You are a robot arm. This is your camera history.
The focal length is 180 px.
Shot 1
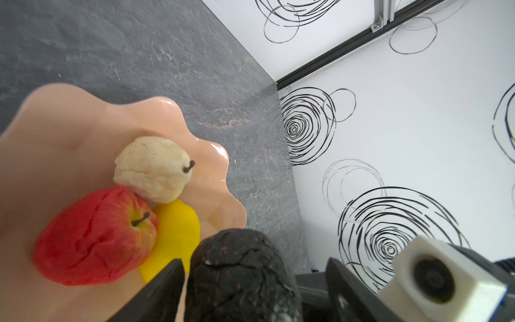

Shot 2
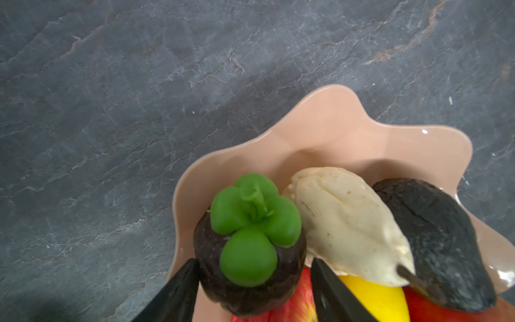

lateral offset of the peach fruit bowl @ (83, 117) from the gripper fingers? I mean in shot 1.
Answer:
0.148 metres left
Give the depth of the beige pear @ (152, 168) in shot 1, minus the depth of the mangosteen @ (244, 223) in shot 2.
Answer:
0.086 metres
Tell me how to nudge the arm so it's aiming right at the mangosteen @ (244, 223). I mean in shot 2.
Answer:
0.004 metres left / 0.032 metres up
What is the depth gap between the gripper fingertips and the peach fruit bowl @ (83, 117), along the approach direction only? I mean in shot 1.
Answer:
0.097 metres
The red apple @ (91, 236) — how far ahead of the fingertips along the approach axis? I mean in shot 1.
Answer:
0.028 metres
